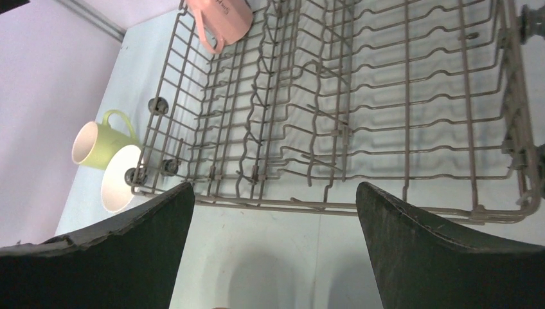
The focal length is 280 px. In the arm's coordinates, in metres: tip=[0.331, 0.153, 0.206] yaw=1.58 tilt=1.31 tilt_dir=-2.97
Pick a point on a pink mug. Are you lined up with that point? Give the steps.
Pink mug: pixel (223, 15)
Going straight down, the gripper lands at: (367, 227)
Gap right in the picture ≈ -0.169 m
Gap up in the picture ≈ 0.343 m
Picture right, in the arm's axes = (cos(yaw), sin(yaw)) = (cos(1.58), sin(1.58)) = (-0.009, 1.000)
Picture up, in the arm's axes = (-sin(yaw), cos(yaw)) = (-1.000, -0.009)
Move = gap right · picture right + gap up · picture up = -0.169 · (-0.009, 1.000) + 0.343 · (-1.000, -0.009) = (-0.341, -0.172) m
New position = tip + move = (0.331, 0.153) + (-0.341, -0.172) = (-0.010, -0.019) m
Length of the move = √((-0.341)² + (-0.172)²) = 0.382 m
Lined up (within 0.02 m)? 0.382 ≥ 0.02, so no
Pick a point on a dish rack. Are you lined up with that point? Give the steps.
Dish rack: pixel (364, 90)
Going straight down, the gripper lands at: (367, 227)
Gap right in the picture ≈ 0.019 m
Gap up in the picture ≈ 0.169 m
Picture right, in the arm's axes = (cos(yaw), sin(yaw)) = (cos(1.58), sin(1.58)) = (-0.009, 1.000)
Picture up, in the arm's axes = (-sin(yaw), cos(yaw)) = (-1.000, -0.009)
Move = gap right · picture right + gap up · picture up = 0.019 · (-0.009, 1.000) + 0.169 · (-1.000, -0.009) = (-0.169, 0.017) m
New position = tip + move = (0.331, 0.153) + (-0.169, 0.017) = (0.162, 0.170) m
Length of the move = √((-0.169)² + 0.017²) = 0.170 m
Lined up (within 0.02 m)? 0.170 ≥ 0.02, so no
